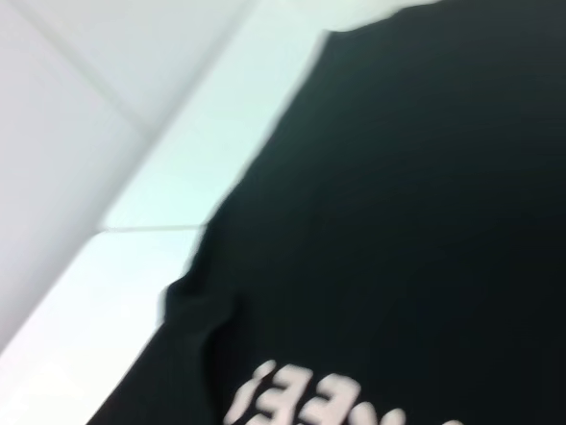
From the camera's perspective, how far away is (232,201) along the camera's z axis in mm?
631

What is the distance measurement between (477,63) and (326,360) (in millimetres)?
307

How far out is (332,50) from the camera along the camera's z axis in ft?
2.414

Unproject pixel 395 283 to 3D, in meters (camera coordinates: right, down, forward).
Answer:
(0.080, 0.050, 0.415)

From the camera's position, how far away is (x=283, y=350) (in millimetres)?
437

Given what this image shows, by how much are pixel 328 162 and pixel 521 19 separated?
0.218 meters

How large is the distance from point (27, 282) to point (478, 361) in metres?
0.670

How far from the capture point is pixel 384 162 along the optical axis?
51.9cm

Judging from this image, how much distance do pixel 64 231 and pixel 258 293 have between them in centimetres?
46.1

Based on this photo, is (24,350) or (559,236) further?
(24,350)

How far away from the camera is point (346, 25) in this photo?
30.07 inches

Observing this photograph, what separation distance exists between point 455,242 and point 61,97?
64.3 cm

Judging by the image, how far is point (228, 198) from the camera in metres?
0.642

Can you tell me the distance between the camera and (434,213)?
43.8 cm

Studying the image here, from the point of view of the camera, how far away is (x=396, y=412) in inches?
13.62

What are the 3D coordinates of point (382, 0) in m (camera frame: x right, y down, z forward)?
(0.127, -0.270, 0.746)

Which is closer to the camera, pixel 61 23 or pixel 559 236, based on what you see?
pixel 559 236

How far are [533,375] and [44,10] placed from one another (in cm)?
78.3

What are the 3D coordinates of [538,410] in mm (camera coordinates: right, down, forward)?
(130, 100, 299)

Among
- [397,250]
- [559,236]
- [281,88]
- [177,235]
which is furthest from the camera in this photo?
[281,88]

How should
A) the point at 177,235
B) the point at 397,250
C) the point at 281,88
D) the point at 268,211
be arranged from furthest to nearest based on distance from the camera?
1. the point at 281,88
2. the point at 177,235
3. the point at 268,211
4. the point at 397,250

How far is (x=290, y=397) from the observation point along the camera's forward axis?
401 millimetres

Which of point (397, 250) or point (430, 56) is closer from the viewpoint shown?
point (397, 250)
